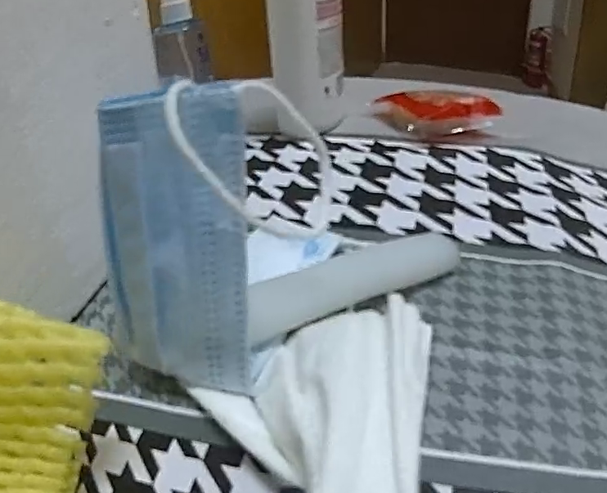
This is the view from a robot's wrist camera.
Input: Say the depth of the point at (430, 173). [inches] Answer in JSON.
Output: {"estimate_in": 11.1}
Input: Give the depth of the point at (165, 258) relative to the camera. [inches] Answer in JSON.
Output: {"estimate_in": 5.5}
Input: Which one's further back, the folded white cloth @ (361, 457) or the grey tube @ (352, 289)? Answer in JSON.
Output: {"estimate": "grey tube"}
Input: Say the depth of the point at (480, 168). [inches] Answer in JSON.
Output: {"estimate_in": 11.3}
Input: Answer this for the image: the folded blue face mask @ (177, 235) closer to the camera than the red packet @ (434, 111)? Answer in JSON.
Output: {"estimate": true}
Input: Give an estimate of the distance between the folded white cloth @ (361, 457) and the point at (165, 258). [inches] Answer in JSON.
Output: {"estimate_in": 3.0}
